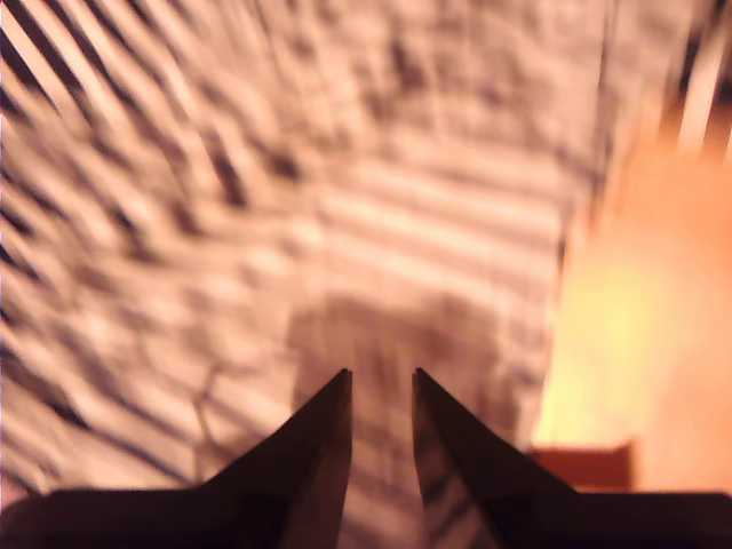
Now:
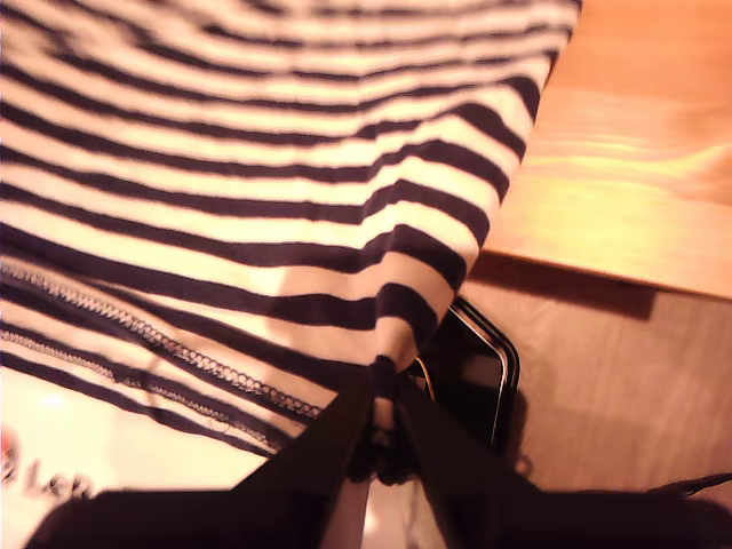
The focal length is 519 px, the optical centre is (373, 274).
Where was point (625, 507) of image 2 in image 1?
on the gripper
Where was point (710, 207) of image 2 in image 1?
out of view
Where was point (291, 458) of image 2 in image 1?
on the gripper
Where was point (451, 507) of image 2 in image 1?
on the gripper
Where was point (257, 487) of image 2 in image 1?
on the gripper
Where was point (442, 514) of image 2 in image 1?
on the gripper
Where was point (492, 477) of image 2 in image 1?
on the gripper
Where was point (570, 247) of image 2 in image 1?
out of view
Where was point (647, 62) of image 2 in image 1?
out of view
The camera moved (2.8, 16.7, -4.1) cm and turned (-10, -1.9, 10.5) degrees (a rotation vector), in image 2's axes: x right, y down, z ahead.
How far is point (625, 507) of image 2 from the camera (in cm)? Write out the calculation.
In image 1: it moves with the camera, so can't triangulate
Depth by eye ≈ 5.5 cm
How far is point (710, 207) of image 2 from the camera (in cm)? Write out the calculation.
In image 1: out of view, so can't triangulate
Depth by eye ≈ 24.4 cm
